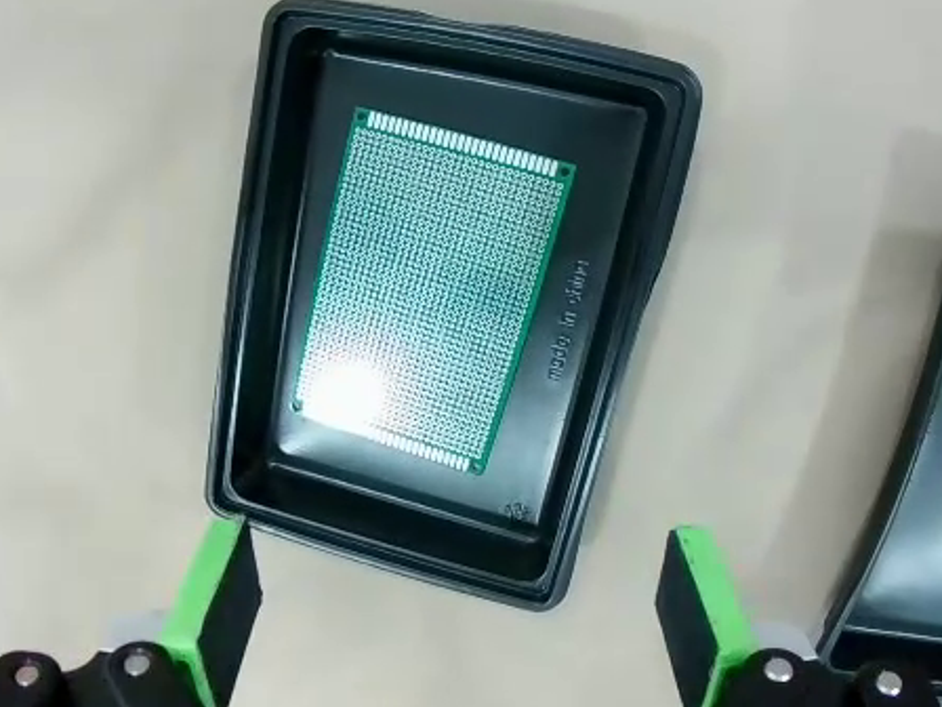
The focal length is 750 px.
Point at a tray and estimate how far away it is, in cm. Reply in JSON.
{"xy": [455, 495], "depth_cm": 28.4}
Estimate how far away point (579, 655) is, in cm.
29.3
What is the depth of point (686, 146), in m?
0.212
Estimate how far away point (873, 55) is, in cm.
21.6
